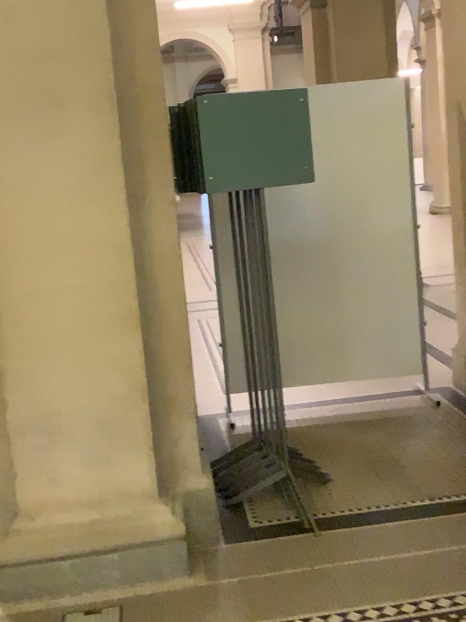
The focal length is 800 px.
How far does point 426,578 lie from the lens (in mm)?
2874

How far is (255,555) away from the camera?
3.14 m

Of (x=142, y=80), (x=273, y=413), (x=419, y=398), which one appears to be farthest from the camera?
(x=419, y=398)

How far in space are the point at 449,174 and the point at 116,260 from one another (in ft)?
8.47

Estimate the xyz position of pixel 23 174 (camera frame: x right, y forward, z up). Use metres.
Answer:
(-0.75, 2.83, 0.49)

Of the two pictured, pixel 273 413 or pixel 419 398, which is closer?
pixel 273 413

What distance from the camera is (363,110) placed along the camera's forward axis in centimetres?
463

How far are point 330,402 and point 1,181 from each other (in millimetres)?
2640

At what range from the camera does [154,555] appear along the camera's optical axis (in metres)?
3.05

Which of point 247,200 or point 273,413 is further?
point 273,413

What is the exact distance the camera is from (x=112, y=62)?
2.86 meters

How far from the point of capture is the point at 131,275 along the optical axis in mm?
3010

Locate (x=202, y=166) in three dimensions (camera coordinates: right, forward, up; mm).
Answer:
(-126, 3304, 603)

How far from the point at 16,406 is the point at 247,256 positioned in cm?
119

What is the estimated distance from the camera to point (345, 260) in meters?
4.77

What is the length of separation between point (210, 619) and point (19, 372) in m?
1.09

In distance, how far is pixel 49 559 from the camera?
3003 millimetres

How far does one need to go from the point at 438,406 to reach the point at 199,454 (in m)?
1.72

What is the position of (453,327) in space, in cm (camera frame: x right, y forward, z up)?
(133, 481, -10)

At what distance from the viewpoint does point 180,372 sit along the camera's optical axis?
3228 mm

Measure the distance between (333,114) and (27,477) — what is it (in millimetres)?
2790

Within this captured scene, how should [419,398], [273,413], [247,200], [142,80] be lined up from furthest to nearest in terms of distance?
[419,398] > [273,413] > [247,200] > [142,80]
